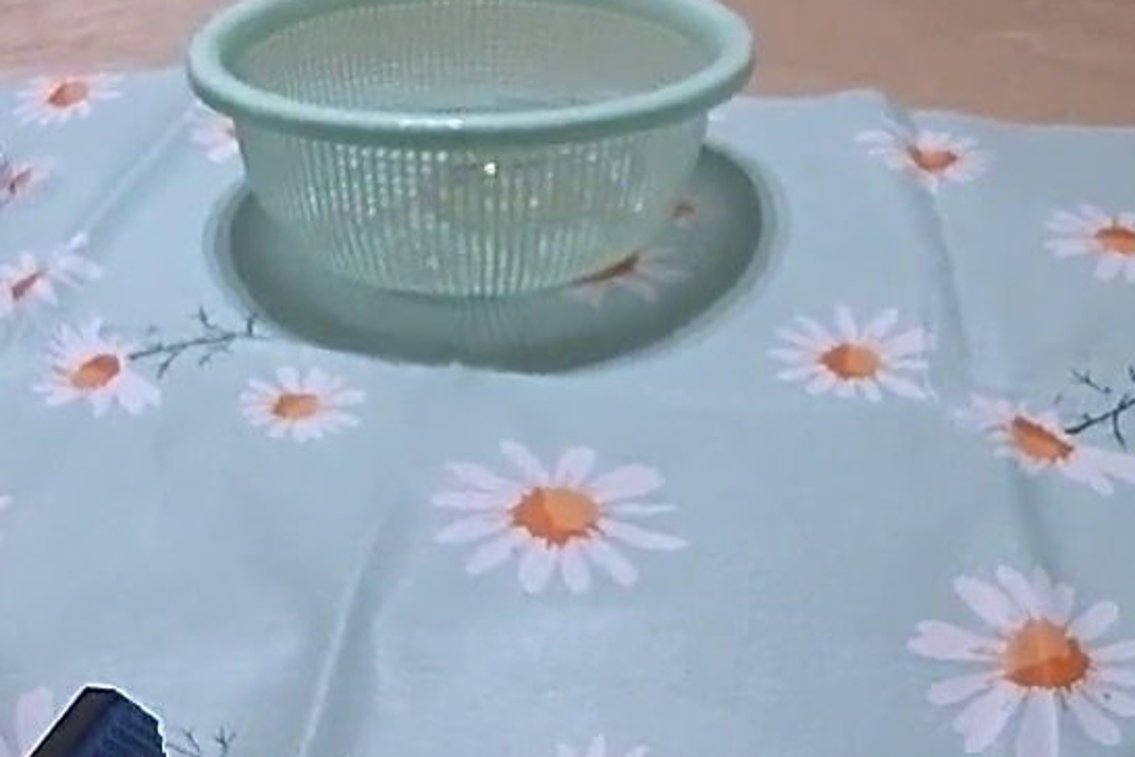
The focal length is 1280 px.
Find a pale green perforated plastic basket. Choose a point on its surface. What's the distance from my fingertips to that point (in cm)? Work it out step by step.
Where the fingertips would meet: pixel (671, 693), depth ≈ 12.9 cm
Pale green perforated plastic basket: pixel (439, 123), depth ≈ 37.8 cm
Ahead = object depth - fingertip depth = 37.8 - 12.9 = 24.9 cm
Right of the fingertips ≈ -6.7 cm
Down from the fingertips ≈ -10.1 cm
Straight-line distance = sqrt(ahead^2 + right^2 + down^2) = sqrt(24.9^2 + (-6.7)^2 + (-10.1)^2) = 27.7 cm
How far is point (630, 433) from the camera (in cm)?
38.0
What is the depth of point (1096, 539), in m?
0.33
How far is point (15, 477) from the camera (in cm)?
34.4
